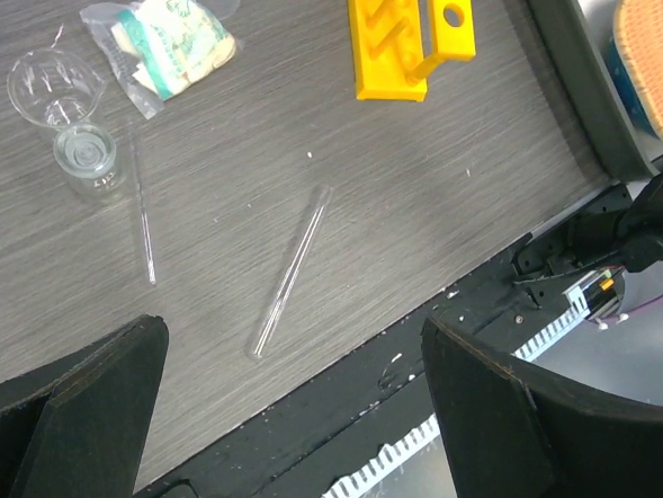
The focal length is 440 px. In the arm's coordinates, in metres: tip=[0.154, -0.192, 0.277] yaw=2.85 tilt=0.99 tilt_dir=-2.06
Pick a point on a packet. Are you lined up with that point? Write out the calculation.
Packet: at (161, 45)
Spot straight below the gripper: (210, 317)
Error right in the picture ≈ -0.050 m
Error up in the picture ≈ 0.230 m
Picture right, in the arm's axes = (cos(yaw), sin(yaw)) = (cos(2.85), sin(2.85)) = (-0.958, 0.287)
Picture up, in the arm's axes = (-sin(yaw), cos(yaw)) = (-0.287, -0.958)
Move = error right · picture right + error up · picture up = -0.050 · (-0.958, 0.287) + 0.230 · (-0.287, -0.958) = (-0.018, -0.235) m
Goal = tip + move = (0.154, -0.192) + (-0.018, -0.235) = (0.136, -0.427) m
Length of the move = √((-0.018)² + (-0.235)²) = 0.236 m
Lined up (within 0.02 m)? 0.236 ≥ 0.02, so no
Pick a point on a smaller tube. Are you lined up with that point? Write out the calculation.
Smaller tube: at (271, 316)
Spot straight below the gripper: (210, 317)
Error right in the picture ≈ 0.056 m
Error up in the picture ≈ 0.001 m
Picture right, in the arm's axes = (cos(yaw), sin(yaw)) = (cos(2.85), sin(2.85)) = (-0.958, 0.287)
Picture up, in the arm's axes = (-sin(yaw), cos(yaw)) = (-0.287, -0.958)
Move = error right · picture right + error up · picture up = 0.056 · (-0.958, 0.287) + 0.001 · (-0.287, -0.958) = (-0.054, 0.015) m
Goal = tip + move = (0.154, -0.192) + (-0.054, 0.015) = (0.100, -0.177) m
Length of the move = √((-0.054)² + 0.015²) = 0.056 m
Lined up (within 0.02 m)? 0.056 ≥ 0.02, so no
